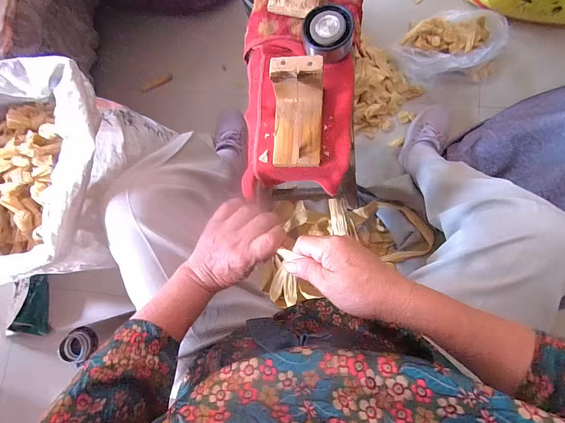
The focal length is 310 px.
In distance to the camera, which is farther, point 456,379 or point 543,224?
point 543,224

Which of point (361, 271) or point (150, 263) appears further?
point (150, 263)

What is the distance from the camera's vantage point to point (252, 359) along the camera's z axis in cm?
23.0

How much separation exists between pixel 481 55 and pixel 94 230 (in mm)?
911

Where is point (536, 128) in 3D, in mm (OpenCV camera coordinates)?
(529, -172, 649)

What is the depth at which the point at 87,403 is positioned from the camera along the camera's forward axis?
0.277 metres

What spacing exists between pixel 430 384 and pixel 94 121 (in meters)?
0.461

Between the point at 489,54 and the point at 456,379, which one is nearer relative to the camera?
the point at 456,379

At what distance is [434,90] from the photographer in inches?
32.63

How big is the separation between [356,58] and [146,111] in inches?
25.05

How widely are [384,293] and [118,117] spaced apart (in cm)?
50.6

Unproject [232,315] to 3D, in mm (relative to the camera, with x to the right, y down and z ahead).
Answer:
(-71, 148, 443)

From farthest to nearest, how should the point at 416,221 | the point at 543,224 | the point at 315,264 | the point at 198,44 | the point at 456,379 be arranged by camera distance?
the point at 198,44, the point at 416,221, the point at 543,224, the point at 315,264, the point at 456,379

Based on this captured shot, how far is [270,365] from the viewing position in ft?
0.739

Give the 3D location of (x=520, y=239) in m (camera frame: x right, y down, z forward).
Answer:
(0.300, 0.035, 0.392)

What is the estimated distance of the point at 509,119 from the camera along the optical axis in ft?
2.321

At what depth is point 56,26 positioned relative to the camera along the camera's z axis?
31.86 inches

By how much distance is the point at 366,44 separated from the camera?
86.4 cm

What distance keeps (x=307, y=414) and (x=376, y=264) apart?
140 mm

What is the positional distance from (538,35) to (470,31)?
9.62 inches

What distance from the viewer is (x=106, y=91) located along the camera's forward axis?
0.885 meters

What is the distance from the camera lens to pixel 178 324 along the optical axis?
350mm

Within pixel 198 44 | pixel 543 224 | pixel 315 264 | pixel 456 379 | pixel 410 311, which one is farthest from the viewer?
pixel 198 44
